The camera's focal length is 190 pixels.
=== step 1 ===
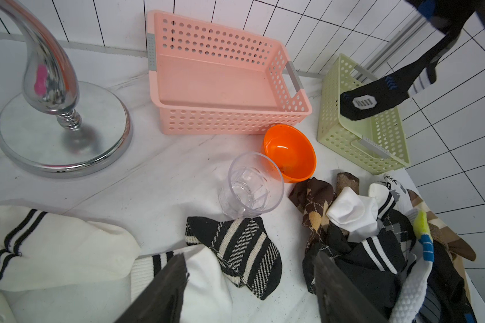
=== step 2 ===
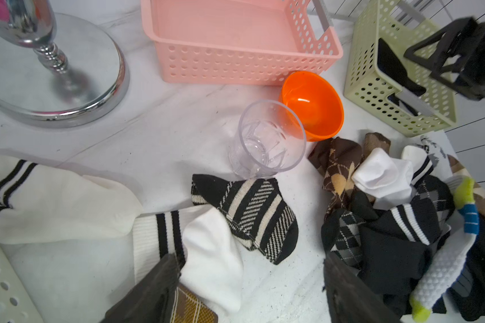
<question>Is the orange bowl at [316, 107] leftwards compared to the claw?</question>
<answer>No.</answer>
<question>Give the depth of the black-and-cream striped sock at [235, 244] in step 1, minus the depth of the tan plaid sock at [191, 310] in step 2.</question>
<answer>88 mm.</answer>
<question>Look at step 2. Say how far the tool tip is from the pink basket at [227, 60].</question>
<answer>242 mm.</answer>
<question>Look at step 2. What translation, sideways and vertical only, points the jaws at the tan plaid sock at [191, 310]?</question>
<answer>Left 50 mm, down 120 mm.</answer>
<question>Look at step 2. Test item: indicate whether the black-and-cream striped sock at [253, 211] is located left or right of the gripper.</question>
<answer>Right.</answer>
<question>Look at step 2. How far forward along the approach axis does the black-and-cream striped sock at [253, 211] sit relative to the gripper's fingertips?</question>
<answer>123 mm.</answer>
